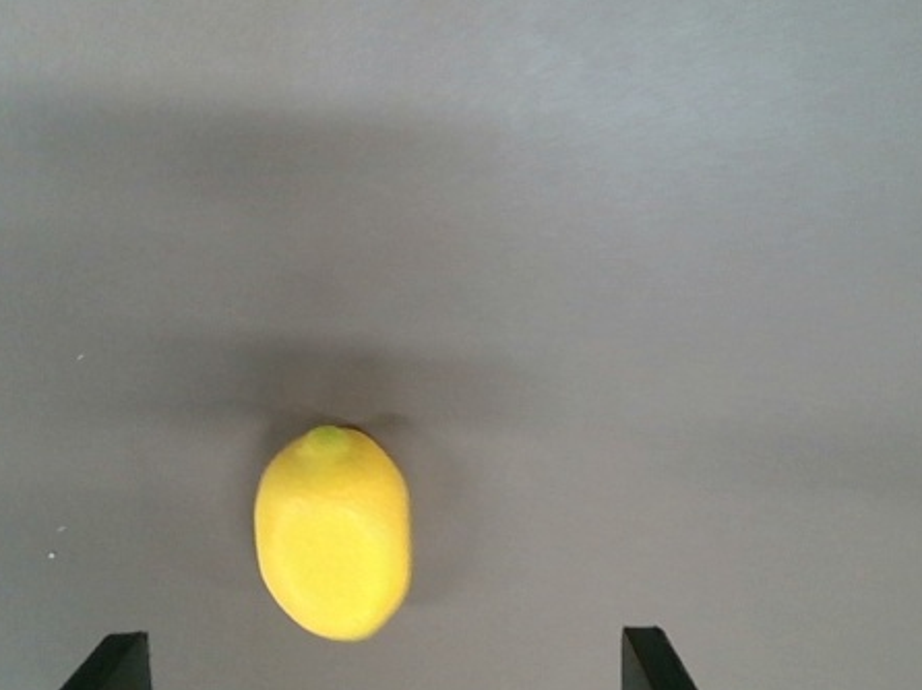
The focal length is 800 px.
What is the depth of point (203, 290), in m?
0.32
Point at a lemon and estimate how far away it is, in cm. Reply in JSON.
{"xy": [331, 503], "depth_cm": 29.2}
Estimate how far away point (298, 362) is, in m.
0.33
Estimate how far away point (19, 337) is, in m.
0.33
